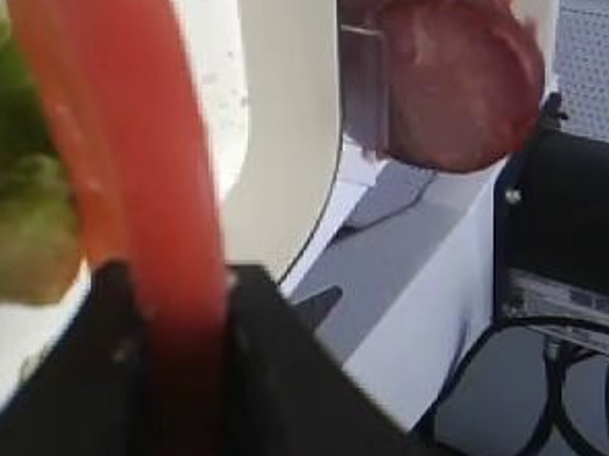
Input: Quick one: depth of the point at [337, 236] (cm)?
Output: I'd estimate 46.8 centimeters.
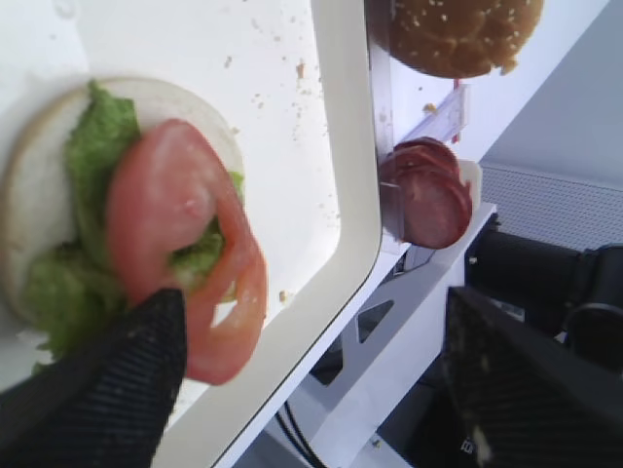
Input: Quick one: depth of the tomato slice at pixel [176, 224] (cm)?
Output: I'd estimate 14.0 centimeters.
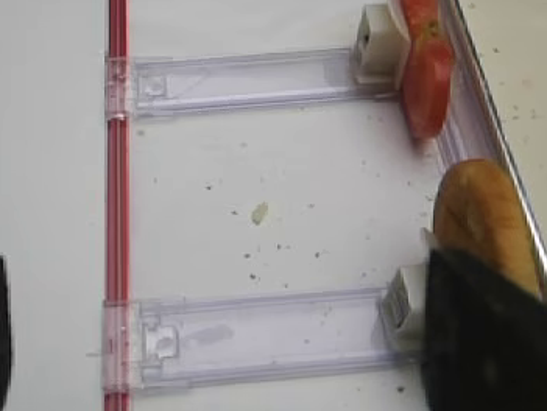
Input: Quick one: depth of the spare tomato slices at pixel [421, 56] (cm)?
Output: I'd estimate 35.9 centimeters.
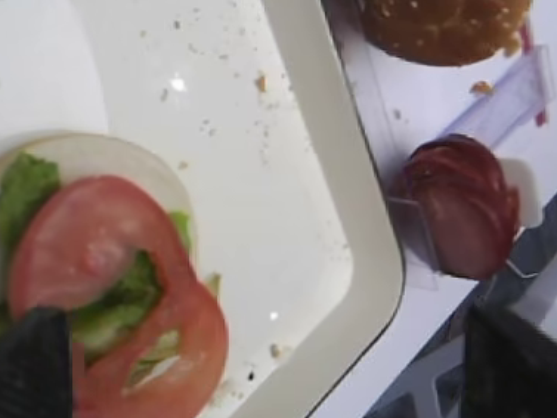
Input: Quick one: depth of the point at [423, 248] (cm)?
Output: I'd estimate 35.1 centimeters.
